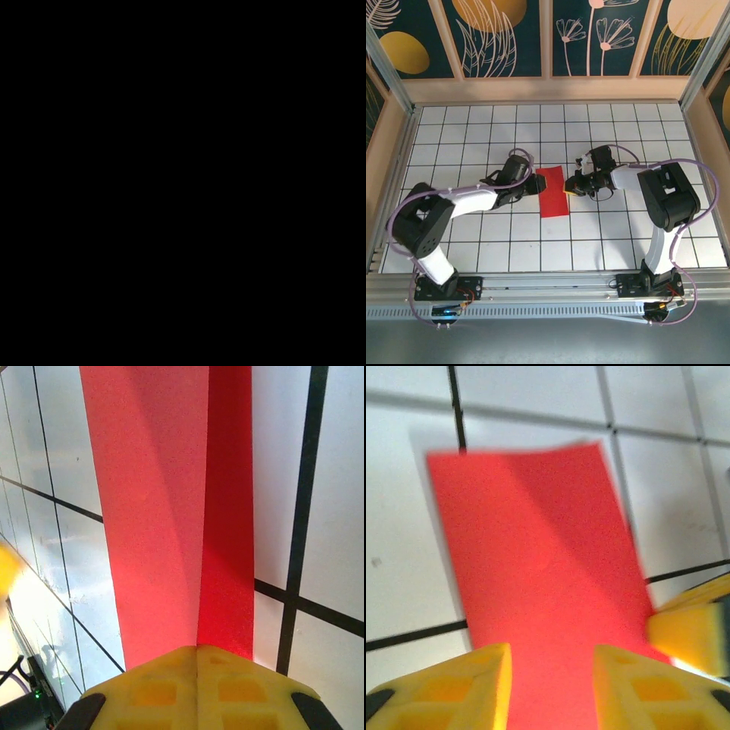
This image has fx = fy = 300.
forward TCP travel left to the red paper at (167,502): 1.6 inches
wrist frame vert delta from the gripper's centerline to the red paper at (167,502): 1.5 inches up
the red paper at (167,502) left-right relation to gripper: left
